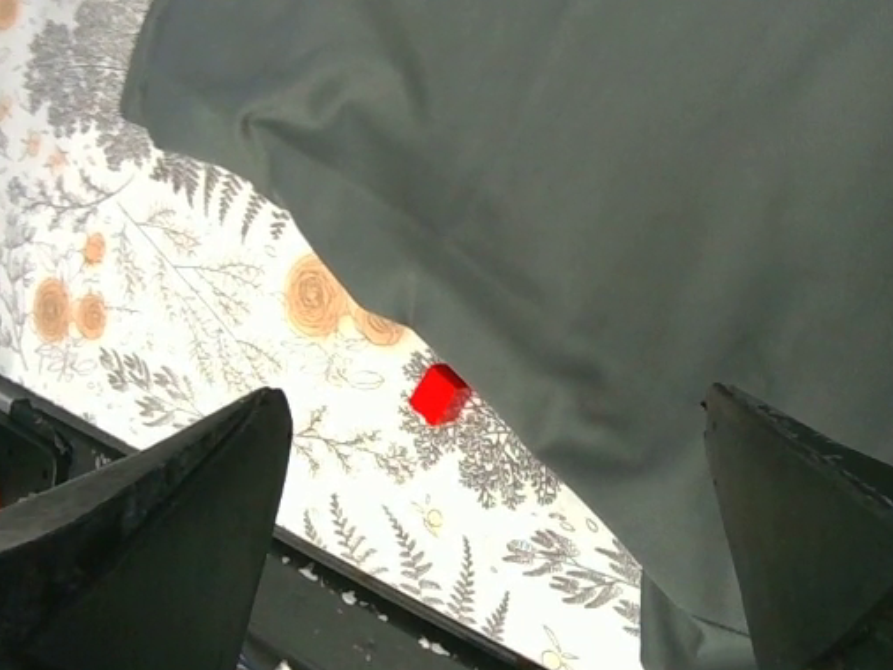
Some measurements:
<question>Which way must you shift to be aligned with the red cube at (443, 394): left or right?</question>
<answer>In the photo, the red cube at (443, 394) is found to the left of the gripper.</answer>
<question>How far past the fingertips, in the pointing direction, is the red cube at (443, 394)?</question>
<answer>Along the tool axis, the red cube at (443, 394) sits beyond the tool tip by 87 mm.</answer>
